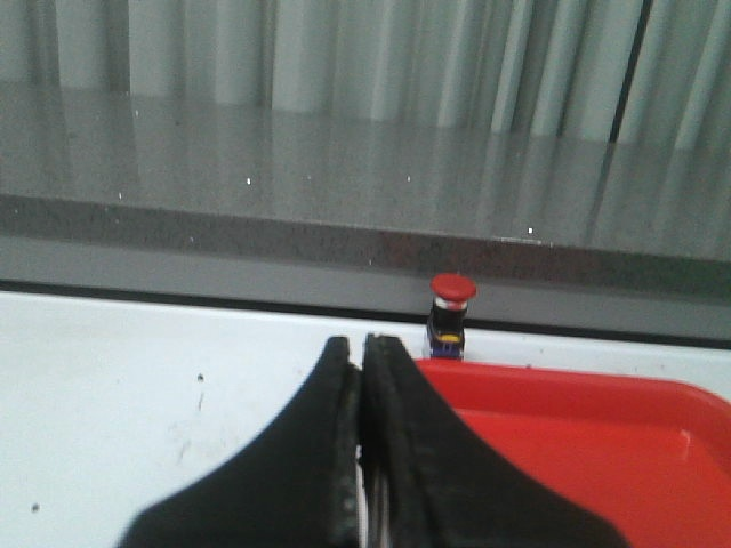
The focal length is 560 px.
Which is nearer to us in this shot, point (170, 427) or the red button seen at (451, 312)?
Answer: point (170, 427)
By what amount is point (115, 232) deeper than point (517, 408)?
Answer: about 9.6 centimeters
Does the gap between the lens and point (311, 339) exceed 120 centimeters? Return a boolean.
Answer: false
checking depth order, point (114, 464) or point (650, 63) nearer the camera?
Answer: point (114, 464)
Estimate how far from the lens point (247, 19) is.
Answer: about 108.2 centimeters
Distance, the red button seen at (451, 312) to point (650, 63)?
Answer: about 91.7 centimeters
